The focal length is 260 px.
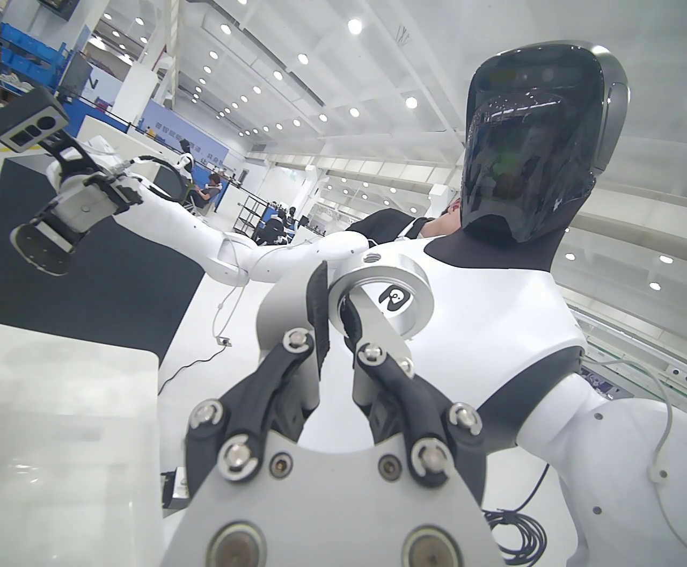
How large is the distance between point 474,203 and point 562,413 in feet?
0.856

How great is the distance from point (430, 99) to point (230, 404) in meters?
6.394

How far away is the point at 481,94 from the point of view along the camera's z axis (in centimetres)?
29.2

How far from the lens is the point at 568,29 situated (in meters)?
2.683

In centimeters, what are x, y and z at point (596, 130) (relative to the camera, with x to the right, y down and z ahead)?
(25.7, -15.4, 22.7)

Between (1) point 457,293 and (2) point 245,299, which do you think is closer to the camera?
(1) point 457,293

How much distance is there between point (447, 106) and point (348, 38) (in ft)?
7.497

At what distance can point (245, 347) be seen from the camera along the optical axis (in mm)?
2241

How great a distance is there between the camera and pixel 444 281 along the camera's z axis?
0.283 meters

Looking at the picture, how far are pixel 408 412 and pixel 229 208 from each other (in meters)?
6.469

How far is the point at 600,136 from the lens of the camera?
232 mm

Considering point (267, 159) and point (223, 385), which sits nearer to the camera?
point (223, 385)

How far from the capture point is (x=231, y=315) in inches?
102.40

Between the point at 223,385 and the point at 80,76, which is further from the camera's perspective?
the point at 80,76

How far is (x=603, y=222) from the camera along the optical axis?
4.490 meters

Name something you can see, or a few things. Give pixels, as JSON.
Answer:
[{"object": "silver metal ring", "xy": [393, 301]}]

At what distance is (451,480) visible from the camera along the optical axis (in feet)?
0.176

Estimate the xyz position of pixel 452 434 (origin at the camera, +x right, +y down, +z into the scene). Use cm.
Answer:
(3.1, 3.9, 6.6)
